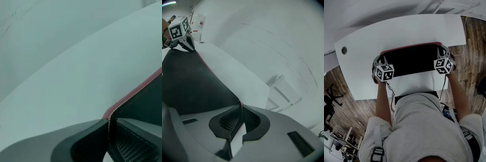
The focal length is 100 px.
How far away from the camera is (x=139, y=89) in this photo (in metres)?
0.119

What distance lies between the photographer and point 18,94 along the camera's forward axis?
28.6 cm

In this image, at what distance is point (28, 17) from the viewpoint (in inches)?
12.24

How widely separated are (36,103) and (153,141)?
221 mm

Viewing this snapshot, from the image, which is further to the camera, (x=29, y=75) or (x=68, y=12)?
(x=29, y=75)

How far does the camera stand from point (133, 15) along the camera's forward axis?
0.232m

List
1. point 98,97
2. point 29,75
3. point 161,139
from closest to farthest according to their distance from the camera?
point 161,139
point 98,97
point 29,75

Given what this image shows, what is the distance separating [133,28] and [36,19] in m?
0.327

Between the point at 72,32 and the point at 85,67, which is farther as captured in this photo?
the point at 72,32

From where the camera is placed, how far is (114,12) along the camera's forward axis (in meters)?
0.390

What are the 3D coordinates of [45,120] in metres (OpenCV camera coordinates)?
(-0.065, 0.069, 0.180)

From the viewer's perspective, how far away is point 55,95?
0.201 m

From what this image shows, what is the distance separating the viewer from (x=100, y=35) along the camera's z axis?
0.244 m

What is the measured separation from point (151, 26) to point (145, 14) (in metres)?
0.077

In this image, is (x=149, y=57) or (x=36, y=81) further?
(x=36, y=81)

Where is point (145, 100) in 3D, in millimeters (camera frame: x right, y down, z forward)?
(83, 28, 111)

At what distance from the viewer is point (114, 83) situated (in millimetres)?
148

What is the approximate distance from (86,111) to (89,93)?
29 millimetres

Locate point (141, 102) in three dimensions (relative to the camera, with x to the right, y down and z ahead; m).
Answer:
(0.076, 0.030, 0.113)

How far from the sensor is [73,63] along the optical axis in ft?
0.752

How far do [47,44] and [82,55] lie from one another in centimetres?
23.2

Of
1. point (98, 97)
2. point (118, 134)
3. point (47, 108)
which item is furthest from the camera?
point (47, 108)

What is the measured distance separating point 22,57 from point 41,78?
200mm
